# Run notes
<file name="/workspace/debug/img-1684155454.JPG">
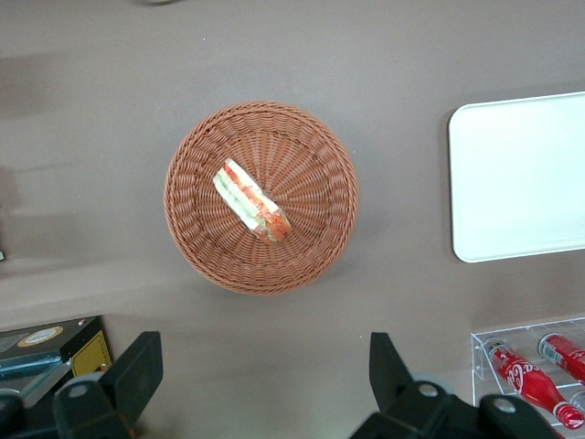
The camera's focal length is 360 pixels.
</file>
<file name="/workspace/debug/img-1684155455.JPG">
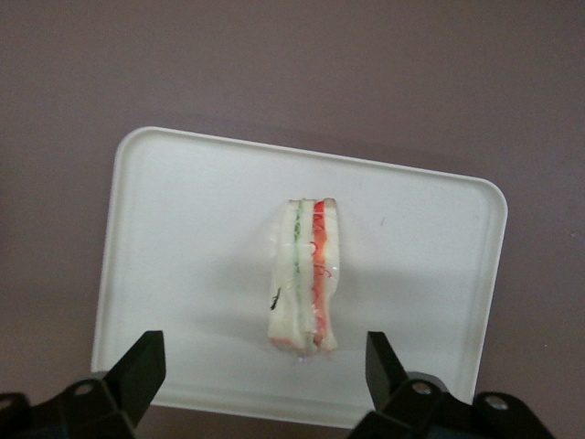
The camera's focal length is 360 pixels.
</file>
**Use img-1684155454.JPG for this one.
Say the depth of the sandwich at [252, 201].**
481 mm.

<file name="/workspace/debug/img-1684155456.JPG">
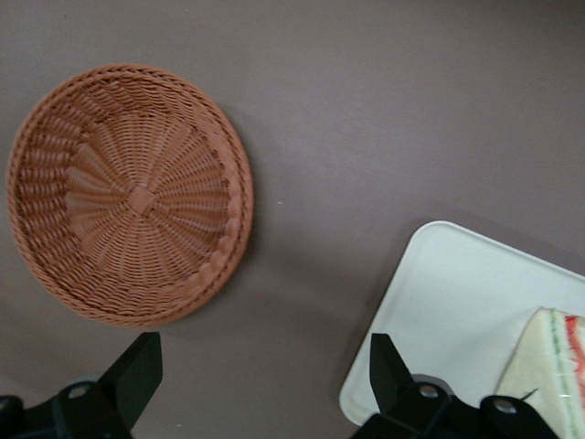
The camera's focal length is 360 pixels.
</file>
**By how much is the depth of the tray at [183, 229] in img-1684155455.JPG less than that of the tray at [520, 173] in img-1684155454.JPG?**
252 mm.

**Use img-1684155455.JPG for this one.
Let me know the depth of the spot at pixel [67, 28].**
330 mm.

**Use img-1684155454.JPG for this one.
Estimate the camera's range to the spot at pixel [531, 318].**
644 mm.

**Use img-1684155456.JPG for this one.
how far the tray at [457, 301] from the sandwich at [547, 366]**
105 mm.

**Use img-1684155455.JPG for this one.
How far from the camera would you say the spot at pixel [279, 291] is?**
311 mm.

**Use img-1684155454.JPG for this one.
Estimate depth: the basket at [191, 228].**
562 mm.

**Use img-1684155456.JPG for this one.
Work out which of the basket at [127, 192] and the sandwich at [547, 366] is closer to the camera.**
The sandwich.

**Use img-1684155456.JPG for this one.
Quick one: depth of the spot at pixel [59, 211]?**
445 mm.

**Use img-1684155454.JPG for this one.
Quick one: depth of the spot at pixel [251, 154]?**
563 mm.

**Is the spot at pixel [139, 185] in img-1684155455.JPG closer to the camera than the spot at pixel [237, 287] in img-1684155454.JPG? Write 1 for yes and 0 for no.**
1

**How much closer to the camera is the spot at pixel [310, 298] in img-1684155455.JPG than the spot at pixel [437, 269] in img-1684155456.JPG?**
106 mm.

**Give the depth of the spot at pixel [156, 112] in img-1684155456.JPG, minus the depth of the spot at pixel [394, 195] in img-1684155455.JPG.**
72 mm.

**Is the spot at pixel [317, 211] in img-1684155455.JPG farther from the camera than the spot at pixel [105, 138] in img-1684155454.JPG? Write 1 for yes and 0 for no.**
0

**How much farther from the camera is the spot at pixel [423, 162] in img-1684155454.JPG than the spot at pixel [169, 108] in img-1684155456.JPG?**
179 mm.

